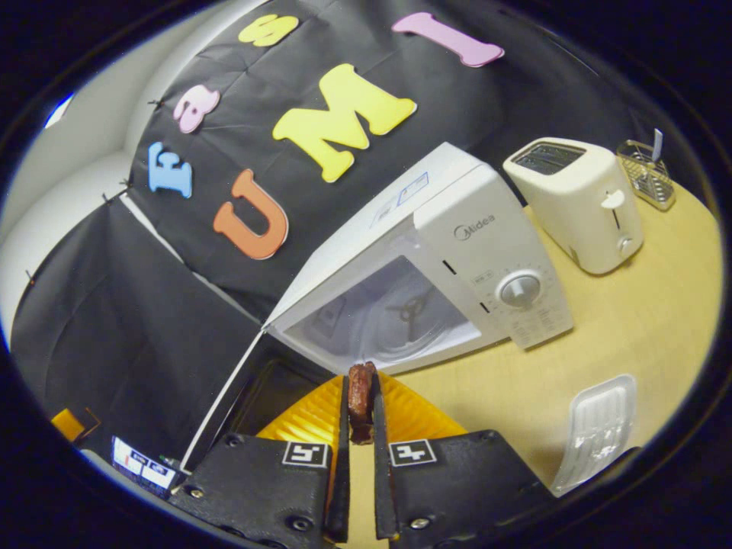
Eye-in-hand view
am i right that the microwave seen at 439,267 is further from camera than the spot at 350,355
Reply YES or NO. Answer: NO
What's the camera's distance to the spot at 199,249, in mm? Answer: The depth is 937 mm.
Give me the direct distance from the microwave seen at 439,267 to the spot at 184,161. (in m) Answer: About 1.056 m.
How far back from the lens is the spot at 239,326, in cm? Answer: Roughly 96.9 cm.
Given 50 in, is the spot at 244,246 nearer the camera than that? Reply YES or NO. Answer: YES
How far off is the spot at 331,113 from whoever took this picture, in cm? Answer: Close to 54.6 cm.
